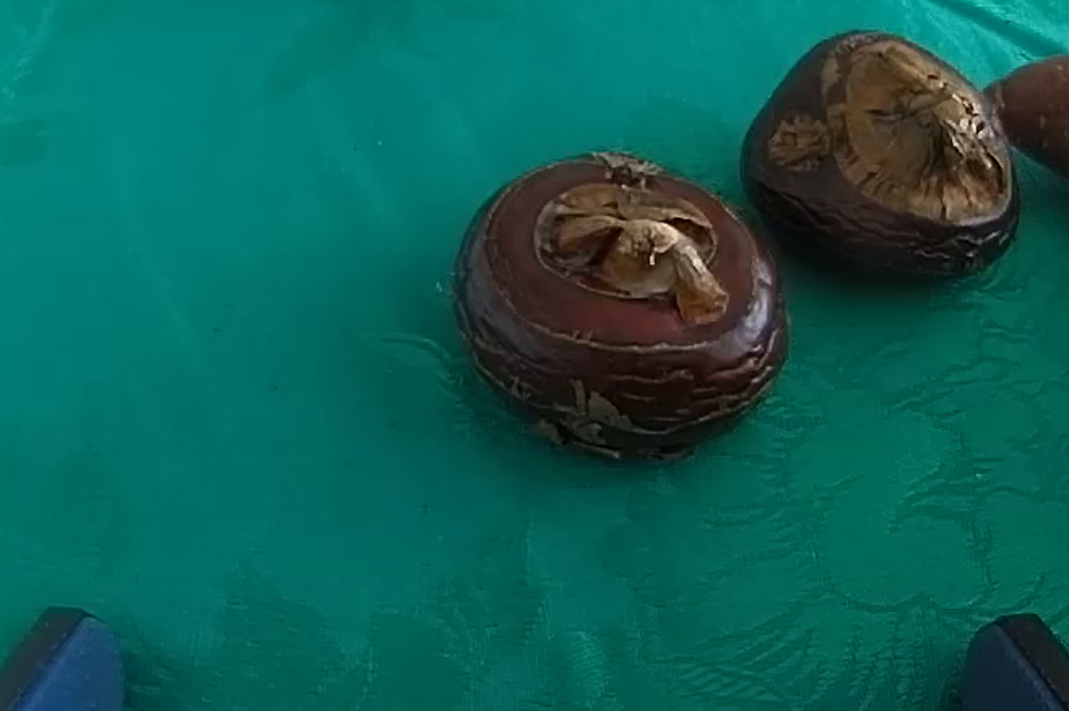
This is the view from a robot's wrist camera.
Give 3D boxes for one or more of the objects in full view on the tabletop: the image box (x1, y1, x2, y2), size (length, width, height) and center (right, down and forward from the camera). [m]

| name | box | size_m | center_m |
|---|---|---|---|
| brown water chestnut | [455, 153, 788, 458] | [0.039, 0.033, 0.024] | [0.010, -0.003, 0.126] |

